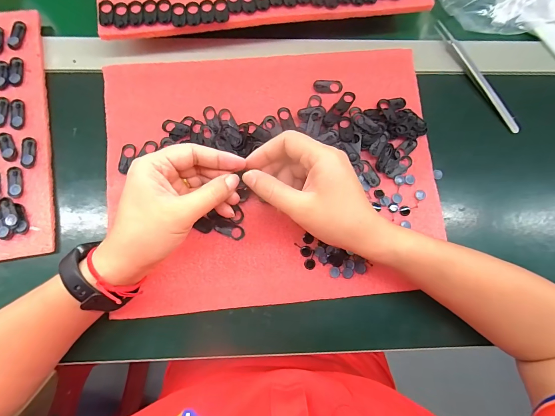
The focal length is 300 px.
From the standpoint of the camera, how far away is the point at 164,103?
0.32m

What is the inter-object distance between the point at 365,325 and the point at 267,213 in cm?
15.2

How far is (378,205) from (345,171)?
0.338 ft

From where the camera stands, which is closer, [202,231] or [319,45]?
[202,231]

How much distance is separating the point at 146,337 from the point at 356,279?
21.3 centimetres

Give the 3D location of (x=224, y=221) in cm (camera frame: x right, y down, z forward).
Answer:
(-5.3, 1.3, 30.5)

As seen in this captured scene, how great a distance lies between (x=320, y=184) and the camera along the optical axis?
0.23 m

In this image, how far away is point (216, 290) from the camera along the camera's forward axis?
298 millimetres

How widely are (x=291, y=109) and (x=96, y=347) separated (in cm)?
30.4

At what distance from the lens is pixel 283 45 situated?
34.3cm

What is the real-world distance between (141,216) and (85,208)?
14.0 centimetres

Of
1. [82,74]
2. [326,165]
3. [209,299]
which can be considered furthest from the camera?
[82,74]

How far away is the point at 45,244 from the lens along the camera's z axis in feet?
0.98

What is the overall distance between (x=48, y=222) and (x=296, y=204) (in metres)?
0.25

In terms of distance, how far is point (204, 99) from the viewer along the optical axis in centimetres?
32.5

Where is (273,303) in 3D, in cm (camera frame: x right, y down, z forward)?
(-0.4, 9.4, 29.6)

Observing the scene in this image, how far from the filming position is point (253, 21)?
31.4 cm

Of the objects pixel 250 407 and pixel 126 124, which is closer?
pixel 250 407

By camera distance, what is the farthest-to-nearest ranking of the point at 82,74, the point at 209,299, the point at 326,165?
the point at 82,74
the point at 209,299
the point at 326,165

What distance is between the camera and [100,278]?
8.64 inches

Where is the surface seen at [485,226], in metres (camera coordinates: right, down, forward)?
(0.224, 0.020, 0.327)

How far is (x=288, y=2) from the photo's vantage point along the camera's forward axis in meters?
0.31
